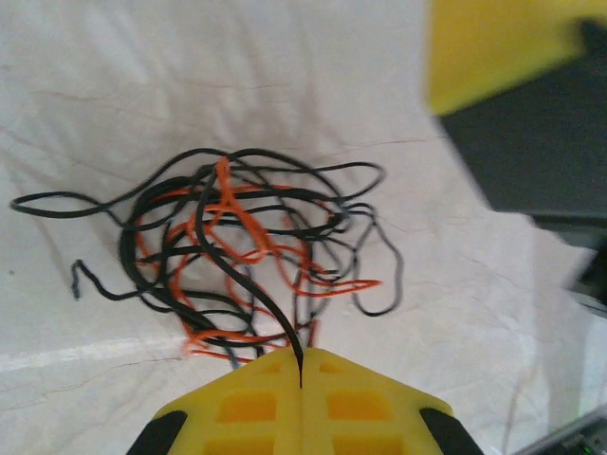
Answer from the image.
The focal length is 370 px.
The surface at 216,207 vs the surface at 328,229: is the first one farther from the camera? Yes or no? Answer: No.
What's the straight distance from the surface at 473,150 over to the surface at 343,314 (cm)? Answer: ~13.3 centimeters.
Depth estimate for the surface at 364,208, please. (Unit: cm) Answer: ~18.9 centimeters.
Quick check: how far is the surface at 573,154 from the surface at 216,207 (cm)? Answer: ~10.8 centimeters.
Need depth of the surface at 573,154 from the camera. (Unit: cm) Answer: ~5.9 centimeters.
